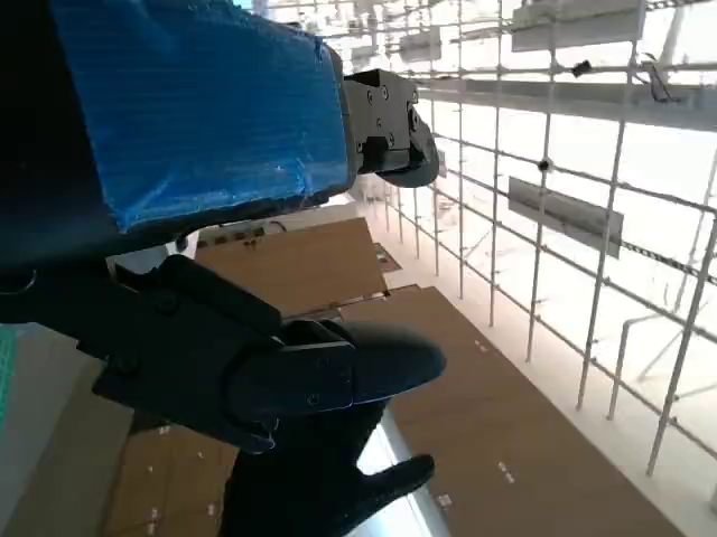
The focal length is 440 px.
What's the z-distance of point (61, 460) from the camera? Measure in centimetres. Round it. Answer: 176 centimetres from the camera.
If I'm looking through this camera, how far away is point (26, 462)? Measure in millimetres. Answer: I'd say 1551 millimetres.
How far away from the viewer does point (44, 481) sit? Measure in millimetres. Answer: About 1621 millimetres from the camera.
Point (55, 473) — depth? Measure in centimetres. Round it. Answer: About 170 centimetres.
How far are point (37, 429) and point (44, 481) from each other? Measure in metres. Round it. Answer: I get 0.19 metres.
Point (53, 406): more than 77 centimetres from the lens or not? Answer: yes
